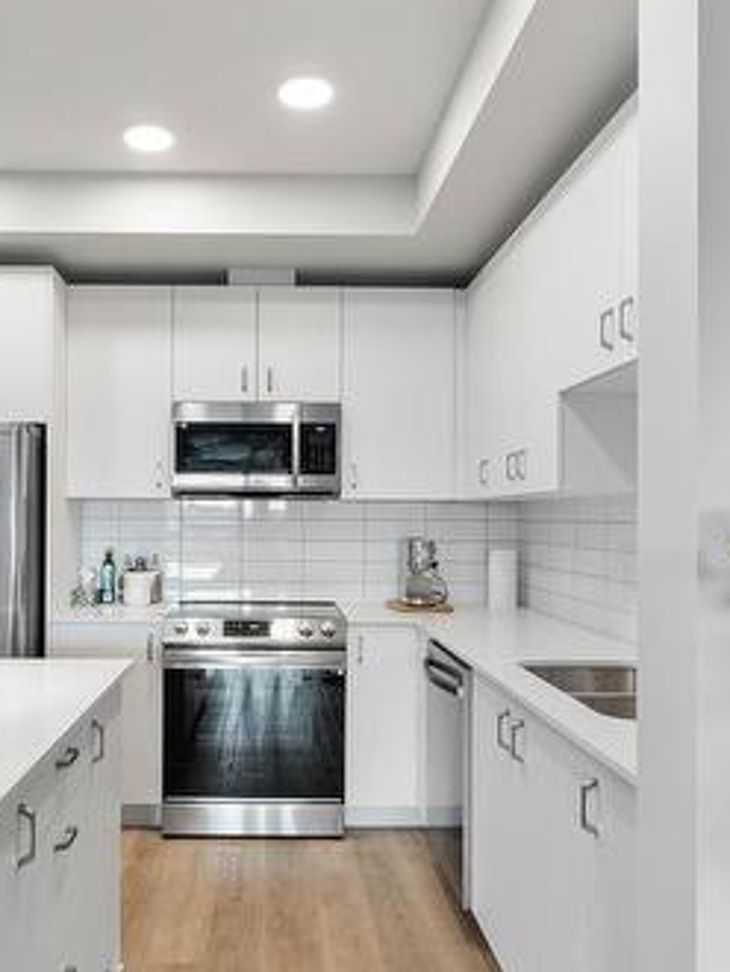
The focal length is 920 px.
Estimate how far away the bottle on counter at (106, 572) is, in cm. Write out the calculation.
Endpoints: (108, 547), (108, 605)
Real size ≈ 25.8 cm
Size in the image = 605 - 547 = 58 px
Distance = focal length × real size / size in the image = 920 × 25.8 / 58 = 409.2 cm
